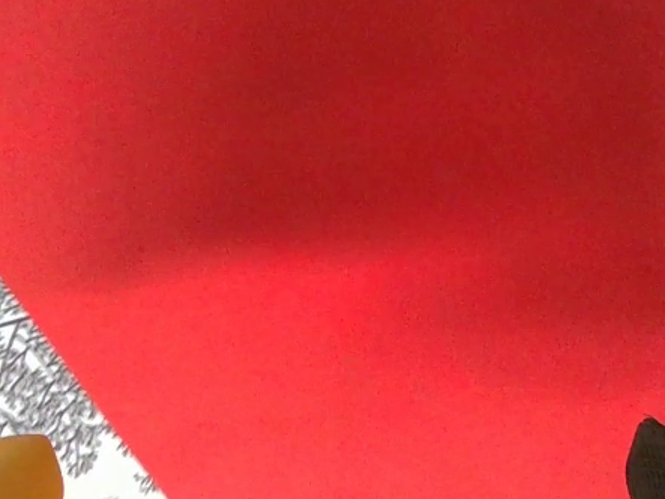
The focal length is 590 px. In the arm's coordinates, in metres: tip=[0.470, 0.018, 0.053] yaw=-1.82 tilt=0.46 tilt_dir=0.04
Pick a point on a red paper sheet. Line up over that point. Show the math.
Red paper sheet: pixel (386, 185)
Spot straight below the gripper: (370, 395)
Gap right in the picture ≈ 0.004 m
Gap up in the picture ≈ 0.045 m
Picture right, in the arm's axes = (cos(yaw), sin(yaw)) = (cos(-1.82), sin(-1.82)) = (-0.247, -0.969)
Picture up, in the arm's axes = (-sin(yaw), cos(yaw)) = (0.969, -0.247)
Move = gap right × picture right + gap up × picture up = 0.004 × (-0.247, -0.969) + 0.045 × (0.969, -0.247) = (0.043, -0.015) m
Goal = tip + move = (0.470, 0.018) + (0.043, -0.015) = (0.513, 0.003) m
Distance to move = √(0.043² + (-0.015)²) = 0.046 m
Lined up before the move (within 0.02 m)? 0.046 ≥ 0.02, so no
